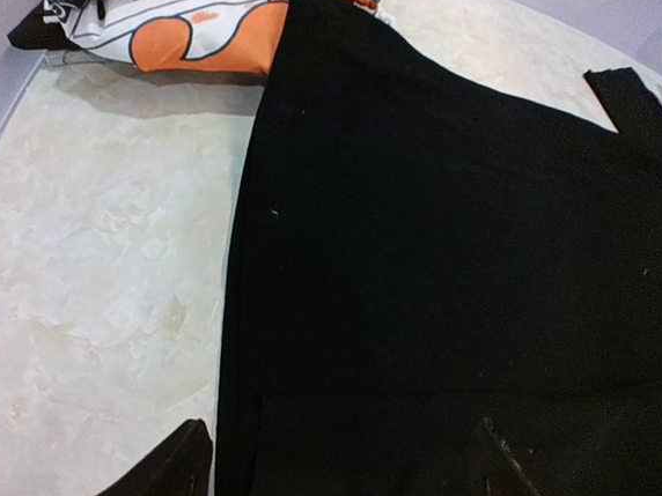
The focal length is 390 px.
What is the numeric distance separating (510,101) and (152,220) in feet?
1.08

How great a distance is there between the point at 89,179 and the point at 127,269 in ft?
0.24

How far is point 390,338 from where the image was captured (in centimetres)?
22.1

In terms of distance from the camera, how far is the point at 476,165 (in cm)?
28.7

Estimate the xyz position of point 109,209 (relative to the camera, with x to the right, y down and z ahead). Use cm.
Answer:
(-14.1, -2.4, 22.4)

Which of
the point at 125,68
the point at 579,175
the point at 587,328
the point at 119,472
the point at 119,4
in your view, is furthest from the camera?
the point at 579,175

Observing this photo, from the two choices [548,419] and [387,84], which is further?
[387,84]

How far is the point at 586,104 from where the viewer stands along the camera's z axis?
374 mm

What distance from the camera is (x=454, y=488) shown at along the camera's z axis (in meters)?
0.18

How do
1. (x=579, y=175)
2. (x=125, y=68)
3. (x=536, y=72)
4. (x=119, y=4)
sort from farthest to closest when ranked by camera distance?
(x=536, y=72) → (x=579, y=175) → (x=125, y=68) → (x=119, y=4)

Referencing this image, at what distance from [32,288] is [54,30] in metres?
0.20

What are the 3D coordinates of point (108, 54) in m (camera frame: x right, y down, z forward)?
(-0.146, -0.125, 0.208)

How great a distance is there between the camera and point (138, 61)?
0.693ft

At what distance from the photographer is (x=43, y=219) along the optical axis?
0.21m

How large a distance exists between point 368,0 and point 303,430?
286 mm

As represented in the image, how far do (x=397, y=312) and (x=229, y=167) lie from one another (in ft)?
0.47

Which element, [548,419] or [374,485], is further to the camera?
[548,419]

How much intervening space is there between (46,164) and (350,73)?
0.23 meters

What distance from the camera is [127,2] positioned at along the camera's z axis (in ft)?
0.65

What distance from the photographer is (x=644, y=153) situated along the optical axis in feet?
1.19

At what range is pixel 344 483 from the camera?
177mm

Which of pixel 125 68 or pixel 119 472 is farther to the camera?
pixel 125 68

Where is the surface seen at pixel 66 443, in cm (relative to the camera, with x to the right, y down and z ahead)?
(-14.6, 10.8, 16.6)
